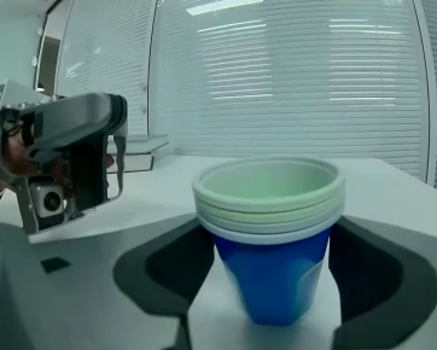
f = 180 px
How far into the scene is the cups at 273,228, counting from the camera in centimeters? 6.3 cm.
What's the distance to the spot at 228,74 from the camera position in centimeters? 57.9 cm.
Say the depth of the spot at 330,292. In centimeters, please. 12.0 cm.
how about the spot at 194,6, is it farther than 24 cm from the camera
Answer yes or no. Yes.
